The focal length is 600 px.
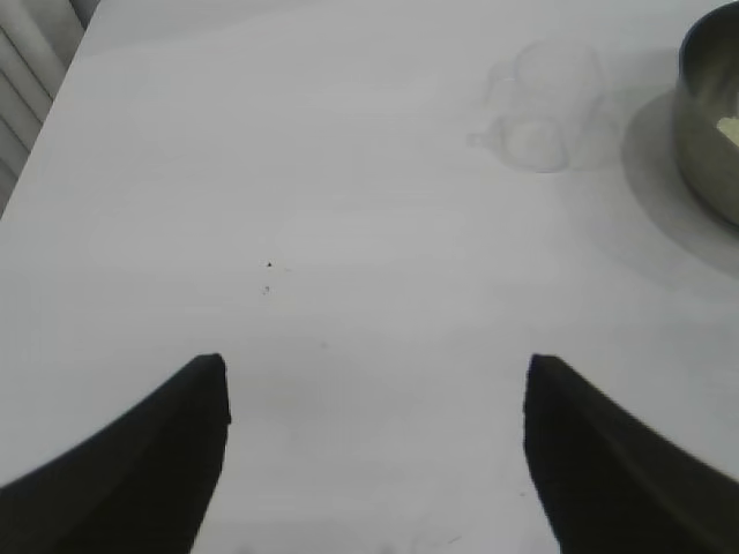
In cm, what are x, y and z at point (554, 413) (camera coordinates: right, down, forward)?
(3.2, 2.7, 10.6)

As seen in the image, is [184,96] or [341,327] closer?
[341,327]

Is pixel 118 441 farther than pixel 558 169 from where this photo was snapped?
No

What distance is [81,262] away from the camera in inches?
16.11

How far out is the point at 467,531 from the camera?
311 mm

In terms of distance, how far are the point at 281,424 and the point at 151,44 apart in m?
0.385

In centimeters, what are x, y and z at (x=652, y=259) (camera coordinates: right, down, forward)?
(18.8, -0.2, 40.9)

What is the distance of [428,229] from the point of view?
425 millimetres

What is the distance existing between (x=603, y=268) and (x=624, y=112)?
0.536 ft

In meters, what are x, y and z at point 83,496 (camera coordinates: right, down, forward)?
(-0.035, 0.028, 0.072)

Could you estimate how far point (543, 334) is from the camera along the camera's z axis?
1.234 ft

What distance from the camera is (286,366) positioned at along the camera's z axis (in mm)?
365

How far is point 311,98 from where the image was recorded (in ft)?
1.655

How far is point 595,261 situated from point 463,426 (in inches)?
5.99

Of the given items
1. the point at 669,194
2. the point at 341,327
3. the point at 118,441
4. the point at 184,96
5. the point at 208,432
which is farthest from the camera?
the point at 184,96

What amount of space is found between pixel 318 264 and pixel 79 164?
0.210 metres

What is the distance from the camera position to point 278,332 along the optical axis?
37.8cm

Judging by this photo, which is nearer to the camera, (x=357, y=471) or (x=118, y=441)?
(x=118, y=441)

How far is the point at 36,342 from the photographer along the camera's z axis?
1.230 ft

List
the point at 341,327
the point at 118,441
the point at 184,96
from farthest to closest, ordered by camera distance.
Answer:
the point at 184,96, the point at 341,327, the point at 118,441

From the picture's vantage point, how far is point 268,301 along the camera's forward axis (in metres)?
0.390

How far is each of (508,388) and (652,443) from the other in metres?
0.274

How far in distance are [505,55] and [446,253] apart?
22.7 cm
